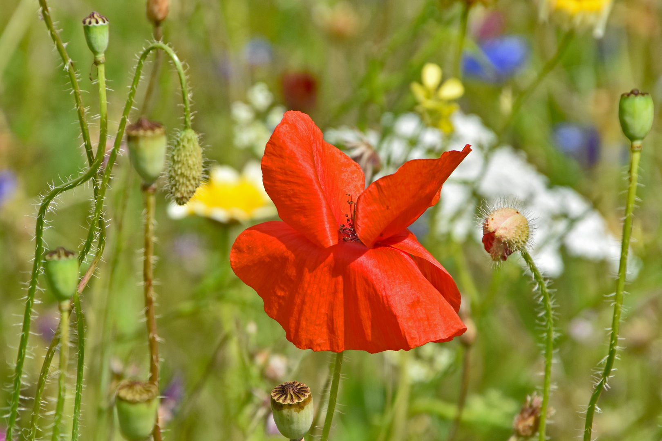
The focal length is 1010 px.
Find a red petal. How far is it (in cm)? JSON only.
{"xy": [341, 293], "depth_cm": 22.5}
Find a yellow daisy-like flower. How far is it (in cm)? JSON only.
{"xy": [229, 197], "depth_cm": 40.0}
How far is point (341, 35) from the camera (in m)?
0.529
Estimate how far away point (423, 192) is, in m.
0.222
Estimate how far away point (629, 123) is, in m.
0.238
